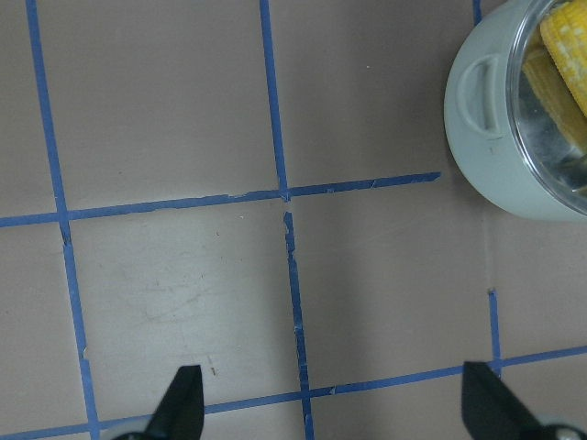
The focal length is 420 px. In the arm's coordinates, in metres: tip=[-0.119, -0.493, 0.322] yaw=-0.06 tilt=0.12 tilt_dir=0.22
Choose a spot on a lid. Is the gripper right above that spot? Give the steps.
Lid: pixel (547, 116)
Spot straight below the gripper: (275, 251)
Offset right in the picture ≈ 0.296 m
Offset up in the picture ≈ 0.146 m
Picture right, in the arm's axes = (cos(yaw), sin(yaw)) = (cos(-0.06), sin(-0.06)) = (0.998, -0.060)
Picture up, in the arm's axes = (-sin(yaw), cos(yaw)) = (0.060, 0.998)
Move = offset right × picture right + offset up × picture up = 0.296 × (0.998, -0.060) + 0.146 × (0.060, 0.998) = (0.304, 0.128) m
Goal = tip + move = (-0.119, -0.493) + (0.304, 0.128) = (0.185, -0.365) m
Distance to move = √(0.304² + 0.128²) = 0.330 m
Lined up (within 0.02 m)? 0.330 ≥ 0.02, so no
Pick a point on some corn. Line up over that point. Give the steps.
Corn: pixel (563, 27)
Spot straight below the gripper: (275, 251)
Offset right in the picture ≈ 0.277 m
Offset up in the picture ≈ 0.223 m
Picture right, in the arm's axes = (cos(yaw), sin(yaw)) = (cos(-0.06), sin(-0.06)) = (0.998, -0.060)
Picture up, in the arm's axes = (-sin(yaw), cos(yaw)) = (0.060, 0.998)
Move = offset right × picture right + offset up × picture up = 0.277 × (0.998, -0.060) + 0.223 × (0.060, 0.998) = (0.290, 0.206) m
Goal = tip + move = (-0.119, -0.493) + (0.290, 0.206) = (0.171, -0.287) m
Distance to move = √(0.290² + 0.206²) = 0.356 m
Lined up before the move (within 0.02 m)? 0.356 ≥ 0.02, so no
